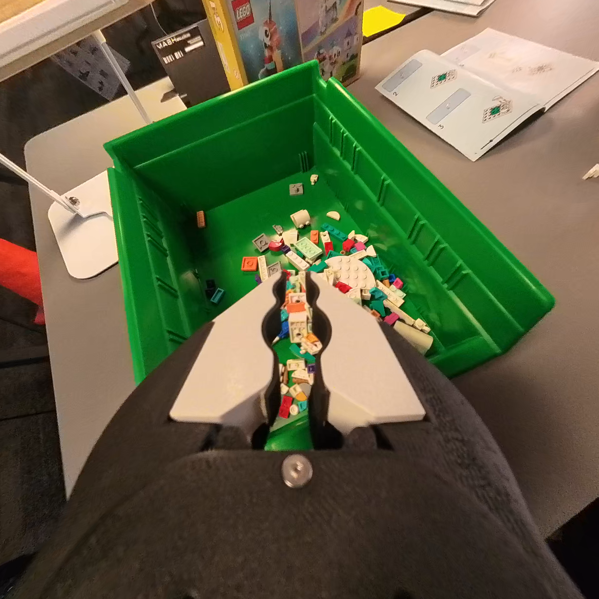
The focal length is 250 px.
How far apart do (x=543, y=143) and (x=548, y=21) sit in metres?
0.276

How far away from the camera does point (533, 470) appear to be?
0.586ft

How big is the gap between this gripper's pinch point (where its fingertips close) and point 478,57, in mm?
474

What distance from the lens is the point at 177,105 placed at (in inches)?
16.59

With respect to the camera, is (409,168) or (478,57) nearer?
(409,168)

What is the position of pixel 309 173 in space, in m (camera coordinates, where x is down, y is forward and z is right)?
(-0.160, 0.318, 0.013)

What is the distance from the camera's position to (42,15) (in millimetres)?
184

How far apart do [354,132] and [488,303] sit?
0.174 meters

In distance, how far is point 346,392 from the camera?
70mm

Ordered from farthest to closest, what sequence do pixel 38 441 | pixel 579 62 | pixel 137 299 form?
1. pixel 38 441
2. pixel 579 62
3. pixel 137 299

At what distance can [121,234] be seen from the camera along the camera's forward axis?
0.178m

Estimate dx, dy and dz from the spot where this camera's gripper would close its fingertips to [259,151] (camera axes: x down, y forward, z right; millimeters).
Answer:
(-150, 128, -45)

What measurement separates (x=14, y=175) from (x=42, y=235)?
1649 mm

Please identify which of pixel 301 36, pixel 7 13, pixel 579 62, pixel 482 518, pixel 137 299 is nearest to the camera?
pixel 482 518

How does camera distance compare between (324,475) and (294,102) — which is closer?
(324,475)

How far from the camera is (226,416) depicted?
0.209 ft

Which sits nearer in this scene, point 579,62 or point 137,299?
point 137,299

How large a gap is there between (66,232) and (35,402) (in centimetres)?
124.7

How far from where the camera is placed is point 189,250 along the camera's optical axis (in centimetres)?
29.1

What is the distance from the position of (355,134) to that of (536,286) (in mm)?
178

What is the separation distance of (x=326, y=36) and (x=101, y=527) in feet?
1.511

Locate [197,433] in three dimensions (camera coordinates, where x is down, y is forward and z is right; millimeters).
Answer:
(32, 60, -24)

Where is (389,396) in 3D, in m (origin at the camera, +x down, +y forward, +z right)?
(0.027, 0.069, 0.025)

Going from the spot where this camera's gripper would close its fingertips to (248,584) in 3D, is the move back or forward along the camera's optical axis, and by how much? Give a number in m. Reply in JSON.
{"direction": "back", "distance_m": 0.115}

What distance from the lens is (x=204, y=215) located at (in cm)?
30.9

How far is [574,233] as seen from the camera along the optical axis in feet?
0.805

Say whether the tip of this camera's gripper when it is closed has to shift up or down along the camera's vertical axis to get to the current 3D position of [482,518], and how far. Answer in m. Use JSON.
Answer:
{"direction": "down", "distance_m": 0.054}
